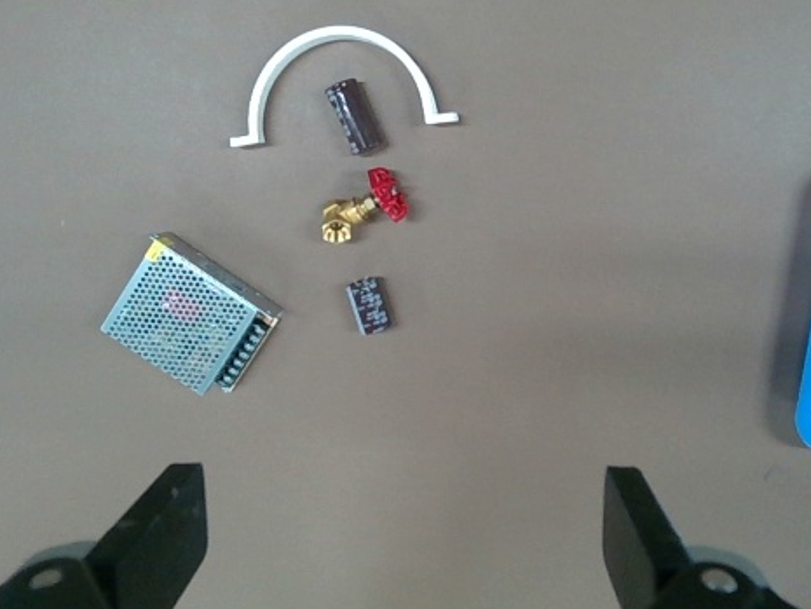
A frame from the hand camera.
Input: How much is the width of the perforated metal box near x=199, y=323? No need to be exact.
Output: Roughly 0.13 m
Input: how far away is the perforated metal box near x=199, y=323 from the camera in this shot
No need to be exact.
Output: Roughly 0.61 m
Input: What's the distance to the dark cylindrical capacitor near x=346, y=96 from the camera position? No need to be exact.
Output: Roughly 0.58 m
